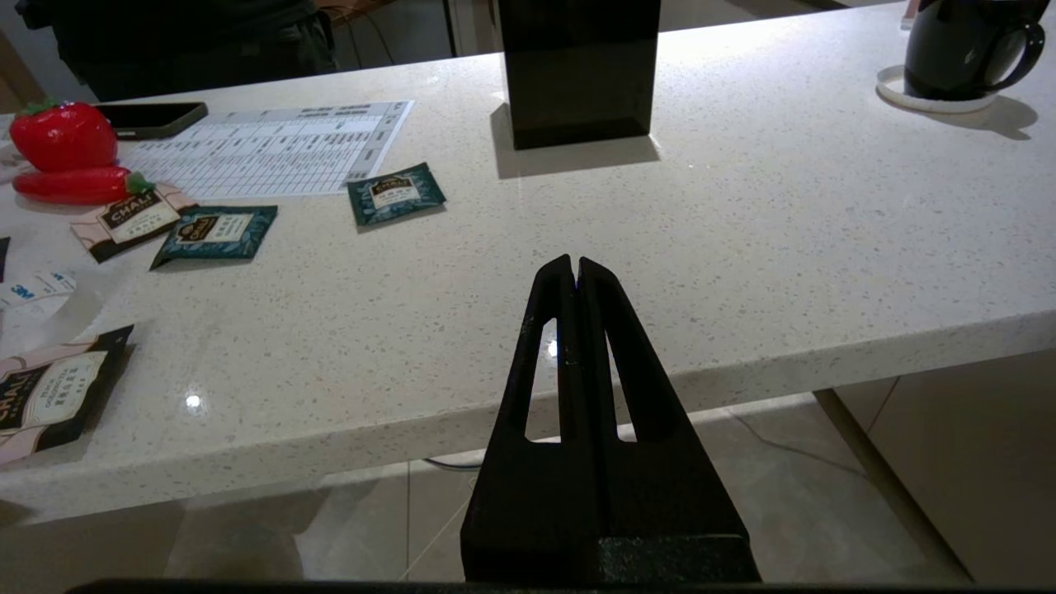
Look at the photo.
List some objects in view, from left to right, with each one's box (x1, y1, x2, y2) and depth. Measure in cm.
- white printed paper: [0, 272, 76, 310]; 41.0 cm
- pink tea packet: [0, 325, 133, 464]; 32.2 cm
- red chili pepper: [9, 102, 117, 172]; 51.7 cm
- red chili pepper: [12, 166, 152, 205]; 49.3 cm
- pink tea packet: [71, 183, 196, 263]; 46.1 cm
- black smartphone: [96, 102, 208, 140]; 64.3 cm
- white printed paper: [120, 101, 413, 200]; 56.0 cm
- teal tea packet: [151, 205, 277, 270]; 43.6 cm
- teal tea packet: [348, 163, 446, 225]; 46.9 cm
- black box: [497, 0, 661, 149]; 47.3 cm
- white coaster: [876, 65, 997, 114]; 55.9 cm
- black mug: [904, 0, 1049, 101]; 47.7 cm

